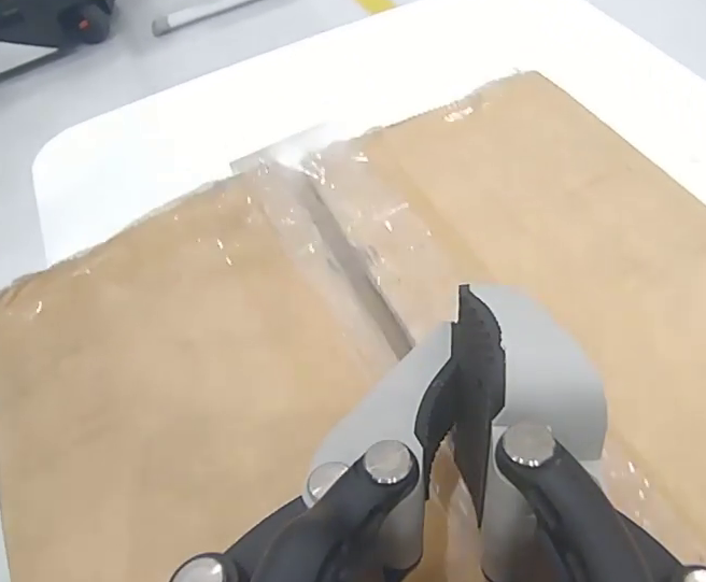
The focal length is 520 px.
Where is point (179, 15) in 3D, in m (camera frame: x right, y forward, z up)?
(-0.566, 1.876, 0.895)

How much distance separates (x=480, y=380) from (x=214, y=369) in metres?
0.09

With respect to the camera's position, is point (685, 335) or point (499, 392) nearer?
point (499, 392)

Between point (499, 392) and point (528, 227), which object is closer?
point (499, 392)

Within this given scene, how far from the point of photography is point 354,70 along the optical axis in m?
0.54

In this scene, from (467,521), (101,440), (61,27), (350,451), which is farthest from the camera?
(61,27)

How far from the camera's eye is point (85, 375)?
175 millimetres

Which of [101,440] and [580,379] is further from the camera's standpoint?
[101,440]

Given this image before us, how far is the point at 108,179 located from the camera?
1.669 ft

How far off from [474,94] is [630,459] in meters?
0.17

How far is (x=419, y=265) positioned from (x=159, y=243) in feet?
0.30

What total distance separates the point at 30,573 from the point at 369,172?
15.5 cm

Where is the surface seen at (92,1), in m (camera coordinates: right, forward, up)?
(-0.784, 1.766, 0.870)

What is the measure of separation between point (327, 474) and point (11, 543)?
4.60 inches

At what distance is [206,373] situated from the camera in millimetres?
162

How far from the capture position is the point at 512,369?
0.09 m

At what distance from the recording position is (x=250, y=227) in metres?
0.19

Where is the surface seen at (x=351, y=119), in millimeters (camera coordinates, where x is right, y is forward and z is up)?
(-4, 500, 156)

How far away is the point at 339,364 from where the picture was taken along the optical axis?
151mm

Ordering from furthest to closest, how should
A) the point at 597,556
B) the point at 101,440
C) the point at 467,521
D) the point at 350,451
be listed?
the point at 101,440 > the point at 467,521 > the point at 350,451 > the point at 597,556

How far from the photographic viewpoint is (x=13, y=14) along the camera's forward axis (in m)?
1.64

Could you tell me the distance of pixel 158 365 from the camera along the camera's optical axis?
0.17 meters

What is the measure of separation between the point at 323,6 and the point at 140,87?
0.65m
